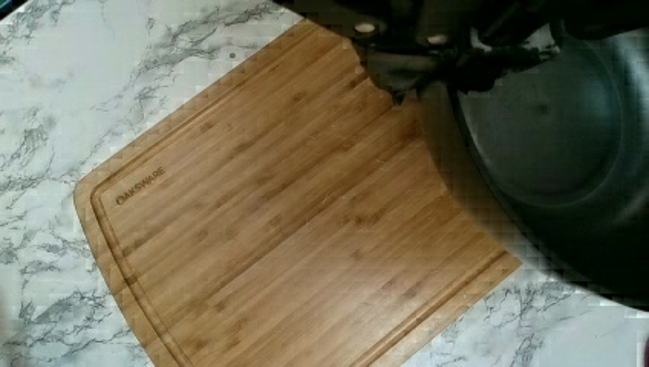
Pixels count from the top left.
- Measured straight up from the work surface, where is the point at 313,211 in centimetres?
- 1.7 cm
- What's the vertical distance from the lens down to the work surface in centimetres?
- 41.9 cm
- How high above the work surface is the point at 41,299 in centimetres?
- 0.0 cm
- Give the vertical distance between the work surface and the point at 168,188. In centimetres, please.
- 2.0 cm
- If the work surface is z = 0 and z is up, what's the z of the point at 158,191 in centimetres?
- 2.0 cm
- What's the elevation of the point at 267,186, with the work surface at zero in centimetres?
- 1.8 cm
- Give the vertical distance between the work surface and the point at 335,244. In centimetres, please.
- 1.7 cm
